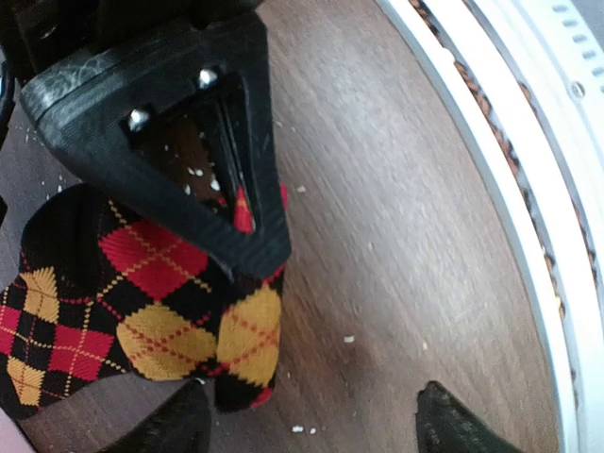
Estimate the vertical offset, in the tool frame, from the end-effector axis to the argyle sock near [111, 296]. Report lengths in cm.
1.3cm up
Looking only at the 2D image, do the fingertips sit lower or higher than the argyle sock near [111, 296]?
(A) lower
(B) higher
(A)
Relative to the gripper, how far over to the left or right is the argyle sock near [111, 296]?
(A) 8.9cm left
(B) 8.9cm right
(A)
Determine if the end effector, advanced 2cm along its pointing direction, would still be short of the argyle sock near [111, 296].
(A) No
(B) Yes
(B)
